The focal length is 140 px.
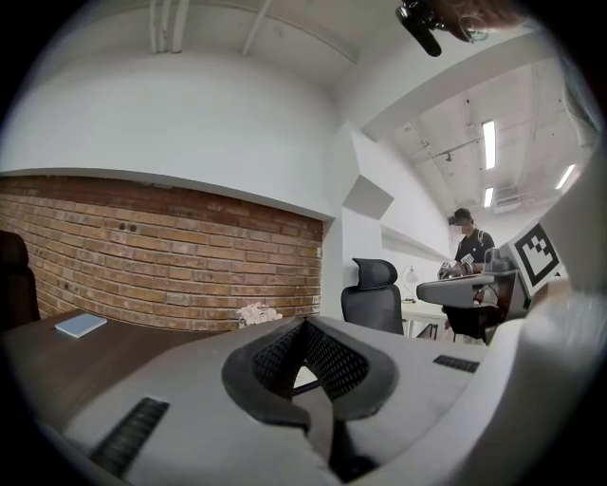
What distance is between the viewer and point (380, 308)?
657 mm

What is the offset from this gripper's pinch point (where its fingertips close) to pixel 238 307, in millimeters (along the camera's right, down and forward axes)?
(-333, 263, 530)

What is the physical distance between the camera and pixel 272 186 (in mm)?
691

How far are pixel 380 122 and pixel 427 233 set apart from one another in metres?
1.877

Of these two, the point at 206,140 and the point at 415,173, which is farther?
the point at 415,173

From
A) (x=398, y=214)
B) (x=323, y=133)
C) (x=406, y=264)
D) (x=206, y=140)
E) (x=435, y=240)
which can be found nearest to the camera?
(x=206, y=140)

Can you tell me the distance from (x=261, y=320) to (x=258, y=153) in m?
0.797

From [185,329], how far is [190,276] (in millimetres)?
257

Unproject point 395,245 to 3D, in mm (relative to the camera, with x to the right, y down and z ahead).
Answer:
(1028, 23, 1459)

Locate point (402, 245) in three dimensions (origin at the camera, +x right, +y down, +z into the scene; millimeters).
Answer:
(1222, 25, 1572)

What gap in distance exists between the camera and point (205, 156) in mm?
533

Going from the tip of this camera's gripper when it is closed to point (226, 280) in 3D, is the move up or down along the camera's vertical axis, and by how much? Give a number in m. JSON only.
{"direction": "down", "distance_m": 0.128}

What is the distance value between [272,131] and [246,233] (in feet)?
2.135

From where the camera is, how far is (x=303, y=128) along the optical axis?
88.5 cm

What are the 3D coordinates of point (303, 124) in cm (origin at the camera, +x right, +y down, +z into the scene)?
(0.0, -89.4, 89.7)

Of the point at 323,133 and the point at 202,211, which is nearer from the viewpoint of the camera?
the point at 202,211

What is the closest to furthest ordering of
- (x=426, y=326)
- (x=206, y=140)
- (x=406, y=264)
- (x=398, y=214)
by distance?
(x=206, y=140) < (x=398, y=214) < (x=406, y=264) < (x=426, y=326)

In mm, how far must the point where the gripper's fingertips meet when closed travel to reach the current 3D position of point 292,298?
737

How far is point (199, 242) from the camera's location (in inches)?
23.56

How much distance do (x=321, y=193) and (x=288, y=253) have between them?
0.421 m

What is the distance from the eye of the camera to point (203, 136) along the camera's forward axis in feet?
1.742

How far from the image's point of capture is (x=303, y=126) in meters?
0.889

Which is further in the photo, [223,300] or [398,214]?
[398,214]

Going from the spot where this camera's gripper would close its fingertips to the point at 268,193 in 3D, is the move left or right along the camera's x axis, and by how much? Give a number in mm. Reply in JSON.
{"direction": "left", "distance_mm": 182}

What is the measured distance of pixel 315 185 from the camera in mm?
842

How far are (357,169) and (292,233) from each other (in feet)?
1.776

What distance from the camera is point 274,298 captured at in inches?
29.20
